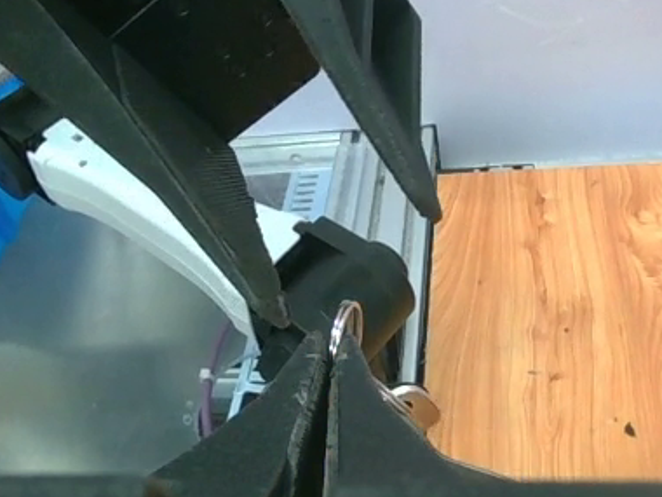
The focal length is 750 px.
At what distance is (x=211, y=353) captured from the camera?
1.844ft

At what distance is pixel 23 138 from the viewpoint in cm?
47.9

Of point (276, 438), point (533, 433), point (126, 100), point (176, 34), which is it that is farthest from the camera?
point (533, 433)

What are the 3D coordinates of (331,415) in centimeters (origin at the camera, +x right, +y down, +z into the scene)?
(0.0, 2.2, 10.0)

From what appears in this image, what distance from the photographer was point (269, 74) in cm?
22.2

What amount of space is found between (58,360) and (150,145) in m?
0.46

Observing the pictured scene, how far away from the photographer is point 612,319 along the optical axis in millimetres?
514

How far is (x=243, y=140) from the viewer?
0.75 meters

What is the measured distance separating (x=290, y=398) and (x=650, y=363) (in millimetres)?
439

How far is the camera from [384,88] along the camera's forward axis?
6.64 inches

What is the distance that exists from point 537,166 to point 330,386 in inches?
24.87

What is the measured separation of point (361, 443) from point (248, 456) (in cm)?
1.3

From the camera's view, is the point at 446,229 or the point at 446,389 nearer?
the point at 446,389

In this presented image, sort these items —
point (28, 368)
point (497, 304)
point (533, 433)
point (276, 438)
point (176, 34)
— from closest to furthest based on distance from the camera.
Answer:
point (276, 438)
point (176, 34)
point (533, 433)
point (497, 304)
point (28, 368)

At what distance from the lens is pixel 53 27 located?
0.17 meters

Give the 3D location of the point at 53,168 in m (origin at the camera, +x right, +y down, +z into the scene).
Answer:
(-0.173, -0.050, 0.476)

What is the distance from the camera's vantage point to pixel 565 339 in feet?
1.68

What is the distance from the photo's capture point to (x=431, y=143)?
27.26 inches

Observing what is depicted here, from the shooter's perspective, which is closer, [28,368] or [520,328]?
[520,328]

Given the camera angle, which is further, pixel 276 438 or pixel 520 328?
pixel 520 328

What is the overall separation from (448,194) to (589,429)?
249 mm

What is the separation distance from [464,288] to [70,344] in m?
0.31

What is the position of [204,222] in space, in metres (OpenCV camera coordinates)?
(-0.029, -0.006, 0.176)
